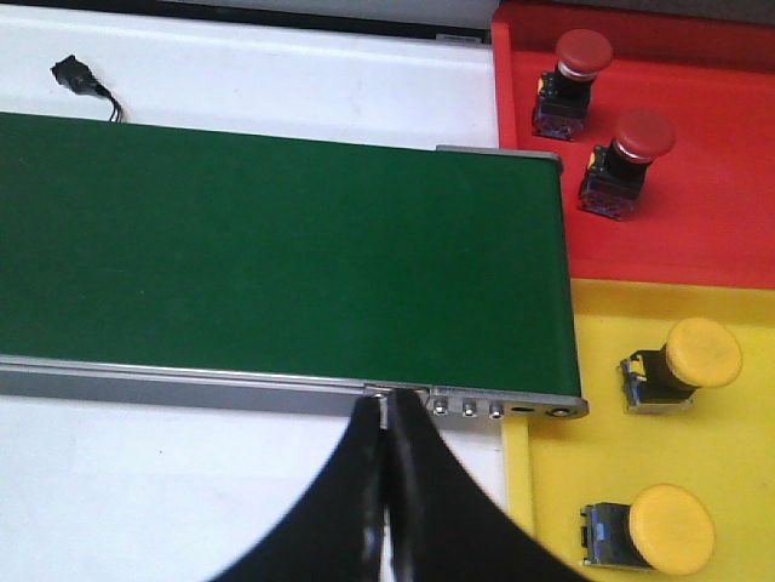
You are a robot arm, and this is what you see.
Estimate the straight-line distance from the gripper tips to the red tray at (x=700, y=229). (in centimeters) A rough figure will do. Just the number. Answer: 39
Is the red button at (x=583, y=49) sitting left or right of the fingertips? Answer: right
In this camera frame, is the yellow tray at (x=711, y=449) above or below where the gripper is pointing, i.e. should it move up or down? Answer: down
Determine the axial distance between the fingertips and the yellow tray at (x=711, y=449). (in centimeters) A rough figure will do. Just the number. Answer: 20
how far forward must the claw go to be level with the yellow button at (x=671, y=526)
(in centimeters) A rough figure will do. Just the number. Answer: 11
